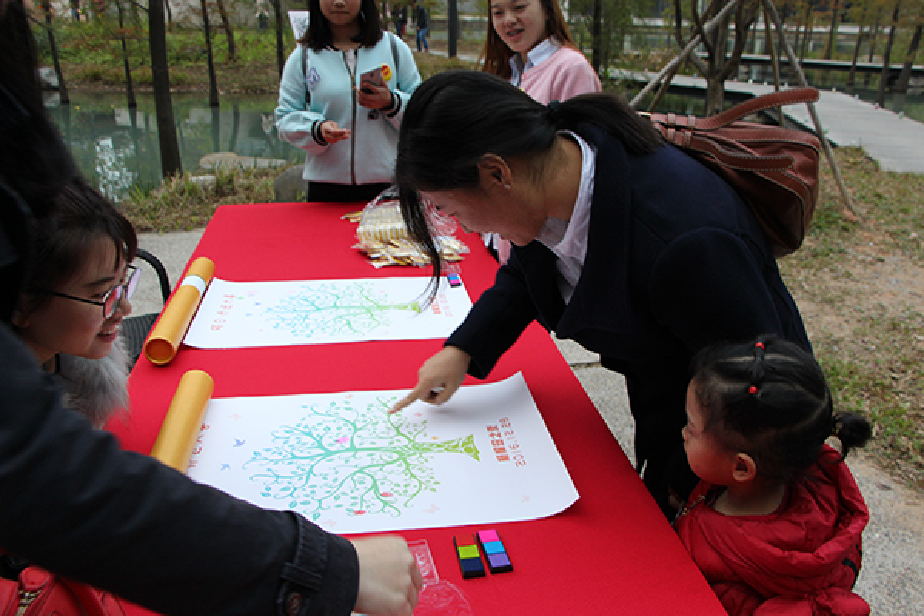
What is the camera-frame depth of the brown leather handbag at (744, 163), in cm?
111.5
